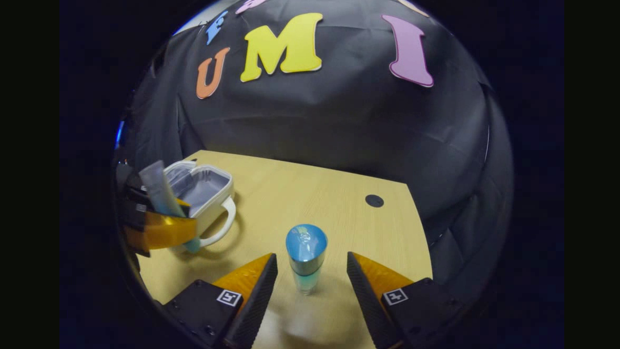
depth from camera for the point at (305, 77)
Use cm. Roughly 52.6 cm.
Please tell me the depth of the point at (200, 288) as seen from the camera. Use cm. Its depth is about 6.0 cm.
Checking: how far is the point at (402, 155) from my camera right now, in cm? Roughly 55.9 cm from the viewpoint.
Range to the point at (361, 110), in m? Somewhere near 0.534 m.
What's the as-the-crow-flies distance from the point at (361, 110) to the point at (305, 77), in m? Estimated: 0.238 m.
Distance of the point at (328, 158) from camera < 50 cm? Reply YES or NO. NO.
